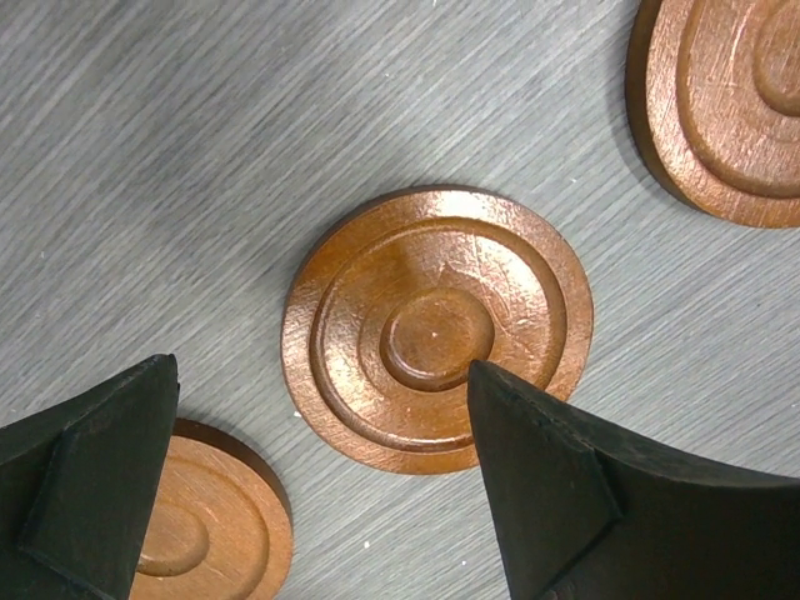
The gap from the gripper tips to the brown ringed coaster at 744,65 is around 6.1 inches.
